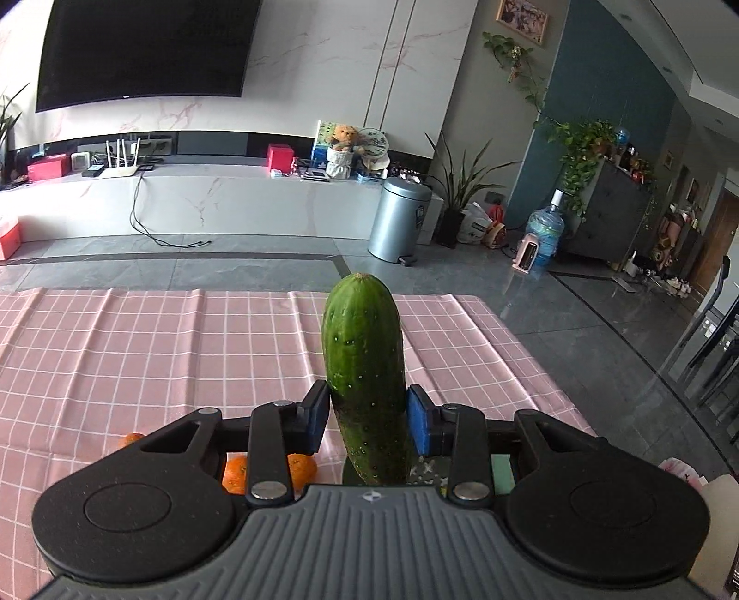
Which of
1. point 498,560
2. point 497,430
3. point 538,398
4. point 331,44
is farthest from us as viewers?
point 331,44

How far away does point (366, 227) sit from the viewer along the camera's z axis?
6.036 feet

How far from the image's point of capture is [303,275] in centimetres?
145.8

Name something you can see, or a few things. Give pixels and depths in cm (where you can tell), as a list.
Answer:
- grey tiled floor [577, 323]: 171.7 cm
- pink checked tablecloth [138, 351]: 40.6 cm
- green cucumber [362, 360]: 12.4 cm
- metal bin [399, 219]: 160.8 cm
- water bottle [545, 233]

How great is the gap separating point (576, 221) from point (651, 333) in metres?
1.064

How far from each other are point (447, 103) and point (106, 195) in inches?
76.47

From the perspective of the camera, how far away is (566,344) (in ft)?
4.908

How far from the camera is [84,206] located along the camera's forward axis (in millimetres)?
1191

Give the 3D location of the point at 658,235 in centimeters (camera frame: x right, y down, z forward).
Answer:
(391.6, -99.1, 337.7)

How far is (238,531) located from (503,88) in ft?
8.029

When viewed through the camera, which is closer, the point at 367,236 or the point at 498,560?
the point at 498,560

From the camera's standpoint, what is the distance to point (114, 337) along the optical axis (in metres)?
0.409

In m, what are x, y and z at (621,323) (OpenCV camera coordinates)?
(1.745, 0.106, 1.928)

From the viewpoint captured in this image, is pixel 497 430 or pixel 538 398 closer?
pixel 497 430

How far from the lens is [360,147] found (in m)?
1.713

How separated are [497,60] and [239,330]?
221.4cm

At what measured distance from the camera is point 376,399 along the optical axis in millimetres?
130

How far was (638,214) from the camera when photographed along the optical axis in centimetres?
253.7
